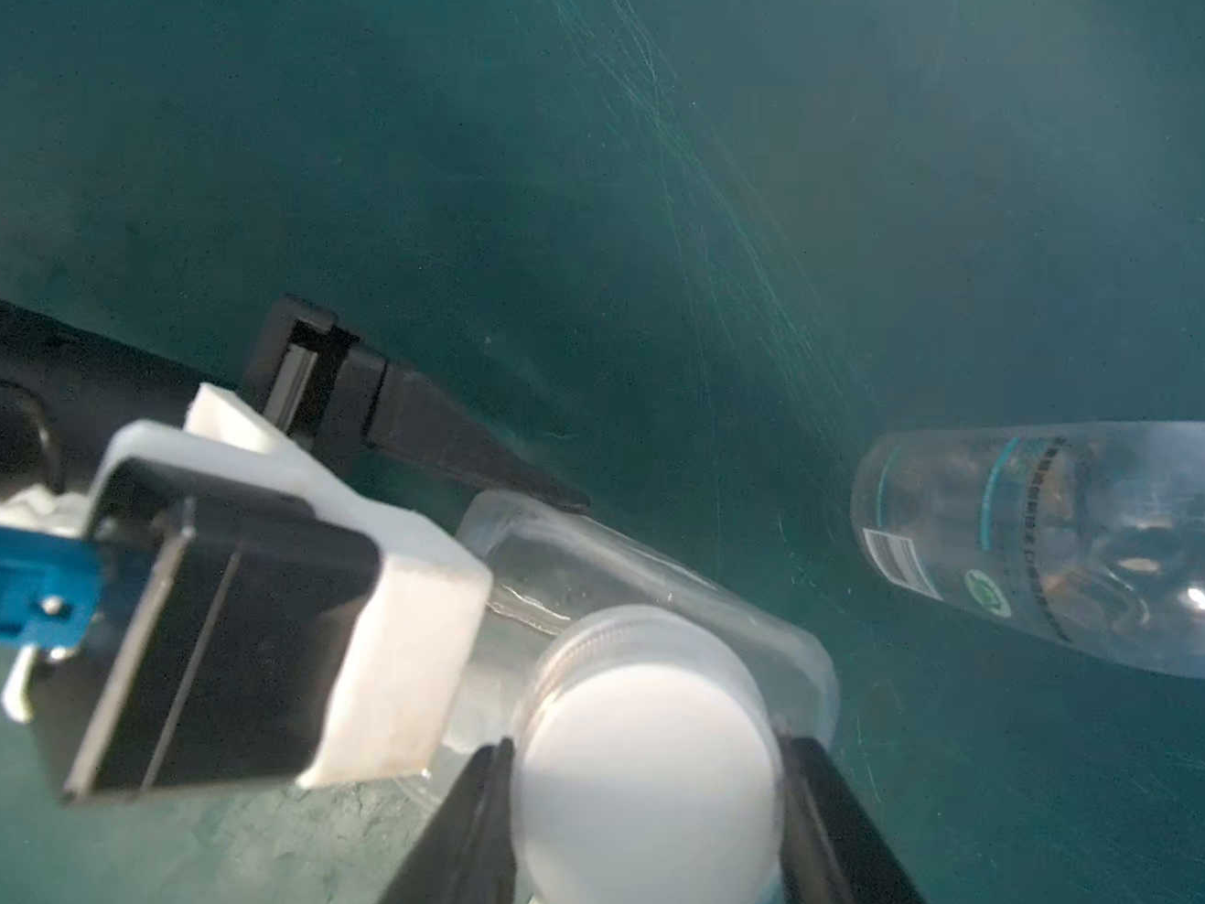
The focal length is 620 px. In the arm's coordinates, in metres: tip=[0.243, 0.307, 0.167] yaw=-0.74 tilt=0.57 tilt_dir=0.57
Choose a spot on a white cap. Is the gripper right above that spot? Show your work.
White cap: pixel (641, 832)
Going straight down, the gripper lands at: (627, 783)
Error right in the image ≈ 0.001 m
Error up in the image ≈ -0.002 m
Image right, in the arm's axes = (cos(yaw), sin(yaw)) = (cos(-0.74), sin(-0.74)) = (0.738, -0.674)
Image up, in the arm's axes = (-sin(yaw), cos(yaw)) = (0.674, 0.738)
Move = error right × image right + error up × image up = 0.001 × (0.738, -0.674) + (-0.002) × (0.674, 0.738) = (-0.001, -0.002) m
New position = tip + move = (0.243, 0.307) + (-0.001, -0.002) = (0.242, 0.305) m
Distance to move = √((-0.001)² + (-0.002)²) = 0.002 m
Lined up (within 0.02 m)? 0.002 < 0.02, so yes
